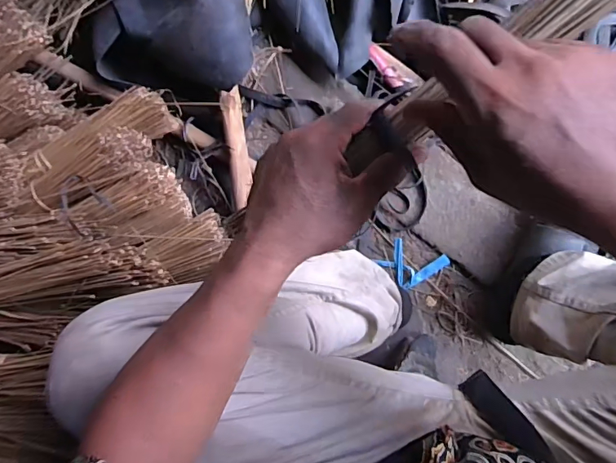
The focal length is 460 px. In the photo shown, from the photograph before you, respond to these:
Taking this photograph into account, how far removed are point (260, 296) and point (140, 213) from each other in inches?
16.15

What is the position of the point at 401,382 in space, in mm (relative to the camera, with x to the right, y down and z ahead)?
(101, 163, 500)

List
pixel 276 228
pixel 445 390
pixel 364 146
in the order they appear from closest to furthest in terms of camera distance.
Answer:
pixel 276 228, pixel 364 146, pixel 445 390

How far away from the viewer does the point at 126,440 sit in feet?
1.06

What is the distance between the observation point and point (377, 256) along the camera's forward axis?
0.71m

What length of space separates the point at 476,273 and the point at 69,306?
21.45 inches

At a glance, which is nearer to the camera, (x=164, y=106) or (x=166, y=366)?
(x=166, y=366)

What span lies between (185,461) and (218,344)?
0.361 feet

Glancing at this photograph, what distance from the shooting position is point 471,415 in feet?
1.50

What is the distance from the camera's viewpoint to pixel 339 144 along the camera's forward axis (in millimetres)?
323

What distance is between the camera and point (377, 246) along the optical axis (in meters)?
0.71

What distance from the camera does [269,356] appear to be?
0.45 m

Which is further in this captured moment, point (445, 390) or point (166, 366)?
point (445, 390)

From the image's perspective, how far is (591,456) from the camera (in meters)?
0.41

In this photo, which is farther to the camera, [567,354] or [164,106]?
[164,106]

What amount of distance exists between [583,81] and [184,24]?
513mm

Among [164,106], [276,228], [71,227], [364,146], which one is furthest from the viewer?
[164,106]

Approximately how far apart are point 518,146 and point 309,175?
13.4cm

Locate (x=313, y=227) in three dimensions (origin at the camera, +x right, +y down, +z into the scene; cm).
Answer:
(0.4, -0.3, 31.7)

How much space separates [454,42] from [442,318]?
532 millimetres

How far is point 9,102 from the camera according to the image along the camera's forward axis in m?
0.62

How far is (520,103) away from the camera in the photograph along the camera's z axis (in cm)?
22.7

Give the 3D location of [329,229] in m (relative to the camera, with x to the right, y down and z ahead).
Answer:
(0.015, -0.001, 0.322)
